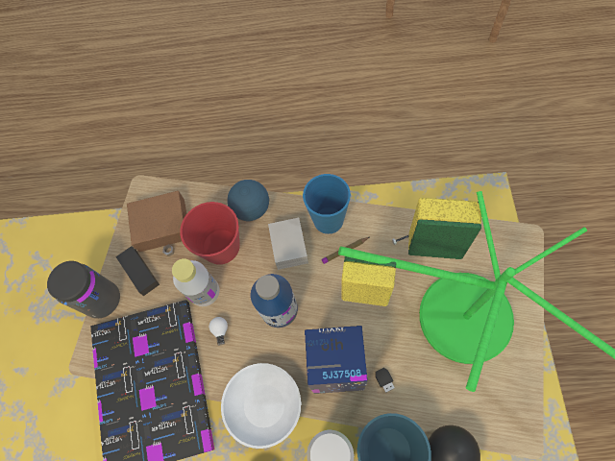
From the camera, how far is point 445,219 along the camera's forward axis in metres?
0.59

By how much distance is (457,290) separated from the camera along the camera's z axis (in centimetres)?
74.4

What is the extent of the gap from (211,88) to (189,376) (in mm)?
1295

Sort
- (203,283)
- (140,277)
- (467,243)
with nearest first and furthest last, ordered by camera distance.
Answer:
(467,243) < (203,283) < (140,277)

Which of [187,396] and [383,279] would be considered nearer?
[383,279]

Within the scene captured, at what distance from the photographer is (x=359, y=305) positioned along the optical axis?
760 millimetres

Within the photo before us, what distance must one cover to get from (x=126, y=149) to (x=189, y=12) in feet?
2.04

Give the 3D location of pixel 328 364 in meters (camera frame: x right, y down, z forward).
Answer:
(0.025, 0.161, 0.605)

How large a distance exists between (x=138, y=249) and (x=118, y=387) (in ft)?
0.70

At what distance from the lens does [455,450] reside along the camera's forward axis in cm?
61.6

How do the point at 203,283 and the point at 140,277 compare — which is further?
the point at 140,277

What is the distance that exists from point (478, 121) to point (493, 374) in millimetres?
1145

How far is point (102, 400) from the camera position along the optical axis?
2.356 ft

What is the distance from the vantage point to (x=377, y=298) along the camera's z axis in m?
0.59

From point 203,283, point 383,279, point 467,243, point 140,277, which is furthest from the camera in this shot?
point 140,277

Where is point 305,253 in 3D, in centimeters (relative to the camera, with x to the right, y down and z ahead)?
(-0.4, 3.4, 76.3)

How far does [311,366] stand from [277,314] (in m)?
0.10

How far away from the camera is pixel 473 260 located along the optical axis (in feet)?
2.54

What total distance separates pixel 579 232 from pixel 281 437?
447 millimetres

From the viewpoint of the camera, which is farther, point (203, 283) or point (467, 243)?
point (203, 283)

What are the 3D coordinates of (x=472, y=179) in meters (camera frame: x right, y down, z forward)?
(0.271, -0.084, 0.828)

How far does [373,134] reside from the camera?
5.479 feet

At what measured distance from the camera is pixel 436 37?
5.921 ft
